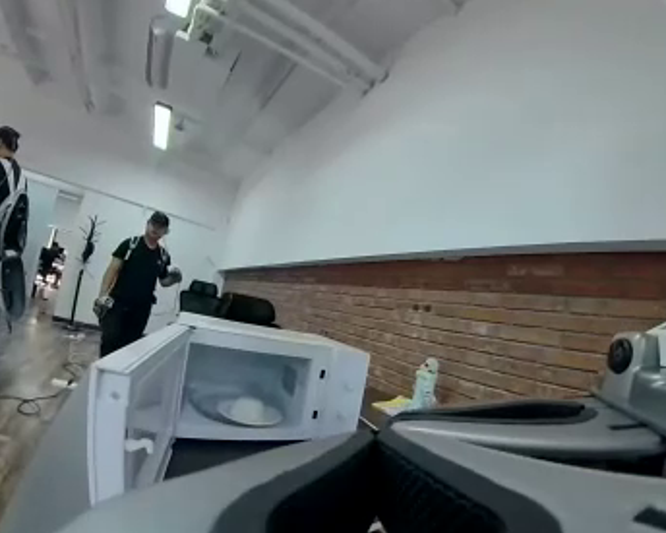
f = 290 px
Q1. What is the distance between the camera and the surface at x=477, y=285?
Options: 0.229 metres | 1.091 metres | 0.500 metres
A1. 1.091 metres

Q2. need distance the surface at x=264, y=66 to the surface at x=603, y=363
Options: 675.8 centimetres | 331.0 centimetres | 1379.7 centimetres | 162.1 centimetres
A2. 331.0 centimetres

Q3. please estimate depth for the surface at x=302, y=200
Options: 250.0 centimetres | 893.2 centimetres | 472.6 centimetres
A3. 250.0 centimetres

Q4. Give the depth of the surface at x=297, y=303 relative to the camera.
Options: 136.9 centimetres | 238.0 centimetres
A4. 238.0 centimetres

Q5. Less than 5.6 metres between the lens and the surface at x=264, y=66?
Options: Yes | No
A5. Yes

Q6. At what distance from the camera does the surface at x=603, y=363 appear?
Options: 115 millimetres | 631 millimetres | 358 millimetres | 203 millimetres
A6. 631 millimetres

